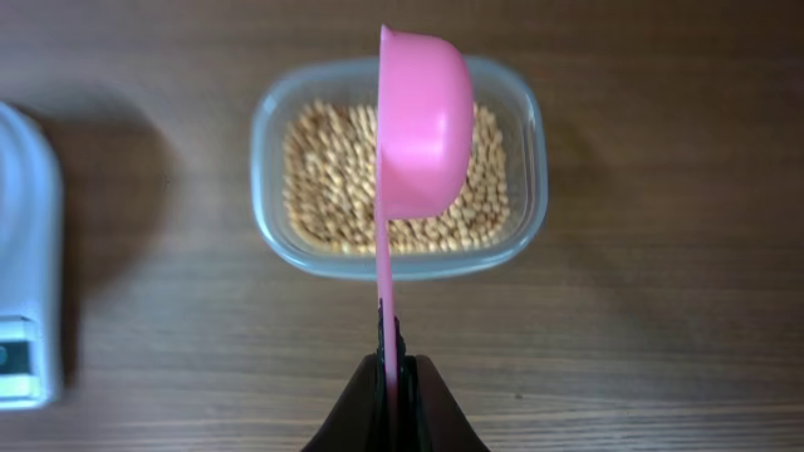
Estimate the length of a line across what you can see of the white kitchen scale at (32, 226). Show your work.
Actual span ≈ 19.7 cm
Edges: (31, 119), (31, 407)
Span in the image = 407 − 119 = 288 px
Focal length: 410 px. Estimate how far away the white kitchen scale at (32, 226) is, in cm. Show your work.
Distance from the camera = focal length × actual span ÷ span in the image = 410 × 19.7 ÷ 288 = 28.0 cm
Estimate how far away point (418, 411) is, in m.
0.068
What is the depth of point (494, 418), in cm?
27.9
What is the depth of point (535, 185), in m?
0.223
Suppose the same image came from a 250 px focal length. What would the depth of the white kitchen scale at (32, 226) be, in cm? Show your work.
Distance from the camera = focal length × actual span ÷ span in the image = 250 × 19.7 ÷ 288 = 17.1 cm
